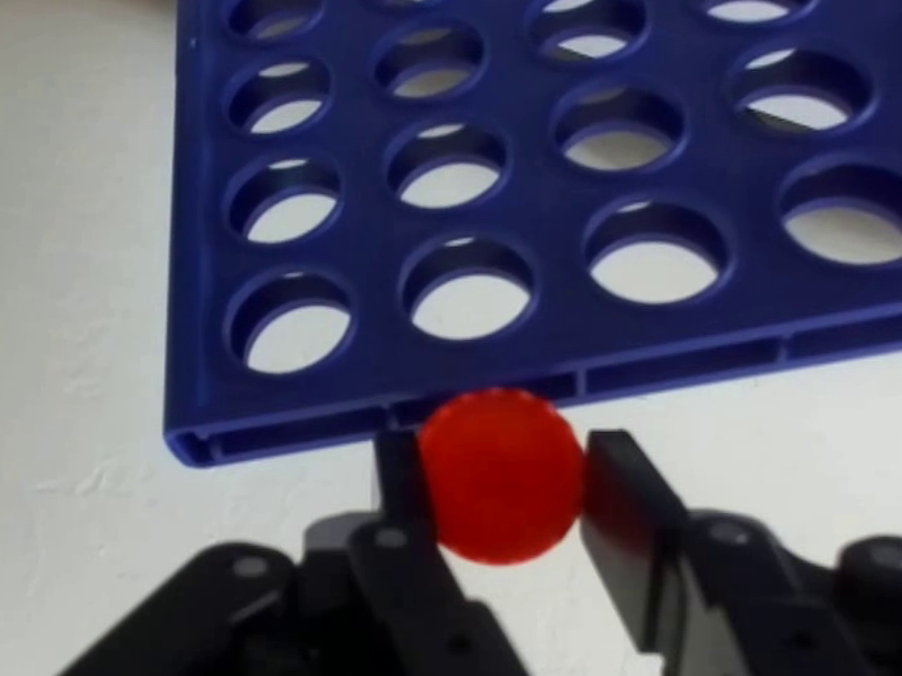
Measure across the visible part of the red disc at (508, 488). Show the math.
Physical span ~ 2.9 cm
Endpoints: (489, 390), (523, 560)
Span in the image = sqrt((523 - 489)**2 + (560 - 390)**2) = 173 px
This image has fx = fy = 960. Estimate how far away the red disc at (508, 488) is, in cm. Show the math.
Distance = focal length * physical span / span in the image = 960 * 2.9 / 173 = 16.1 cm
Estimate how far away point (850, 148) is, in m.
0.18
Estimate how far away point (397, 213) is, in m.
0.19
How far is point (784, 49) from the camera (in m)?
0.19
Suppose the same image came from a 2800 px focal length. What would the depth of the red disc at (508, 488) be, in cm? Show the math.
Distance = focal length * physical span / span in the image = 2800 * 2.9 / 173 = 46.9 cm
